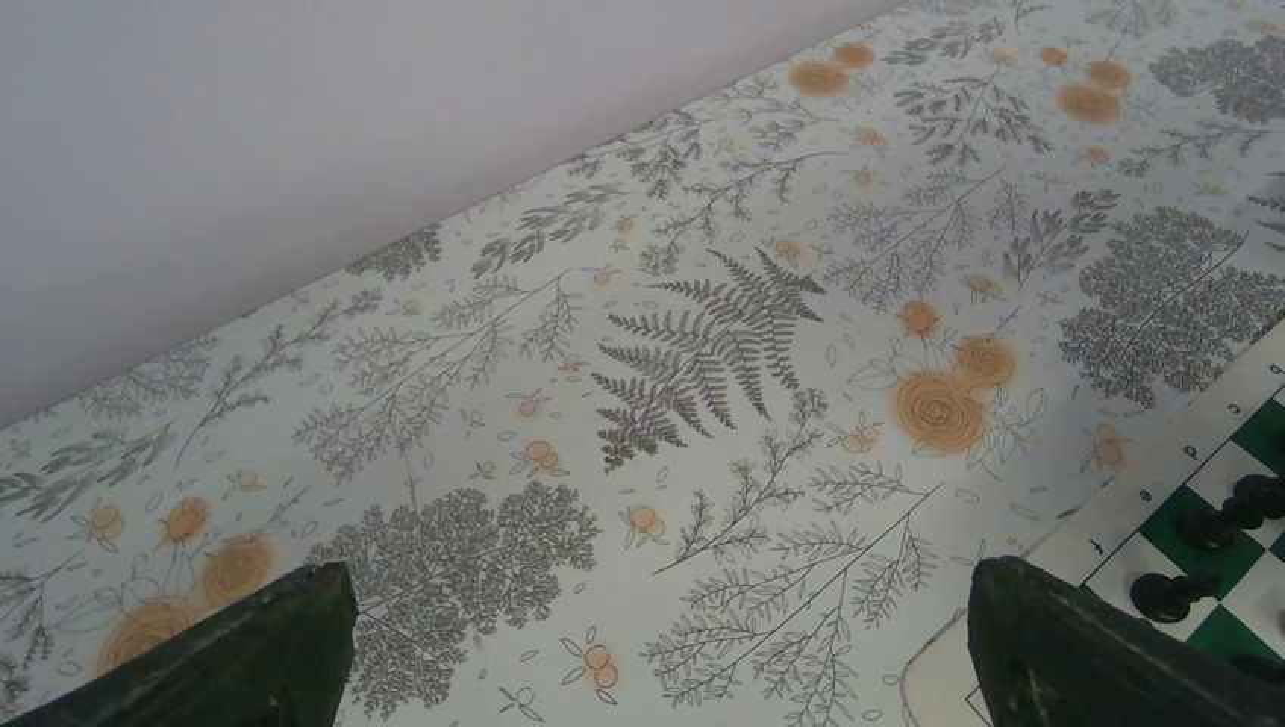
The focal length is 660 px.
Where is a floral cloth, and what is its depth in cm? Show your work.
Location: (662, 423)
Edge pixels: (147, 362), (1225, 362)
Apparent size = 1225 − 147 = 1078 px
Actual size ≈ 55.9 cm
Depth = focal length × actual size ÷ apparent size = 660 × 55.9 ÷ 1078 = 34.2 cm
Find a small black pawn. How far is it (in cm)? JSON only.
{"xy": [1206, 526], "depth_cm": 27.7}
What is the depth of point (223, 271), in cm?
35.8
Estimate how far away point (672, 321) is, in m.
0.35
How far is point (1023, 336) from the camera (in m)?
0.34
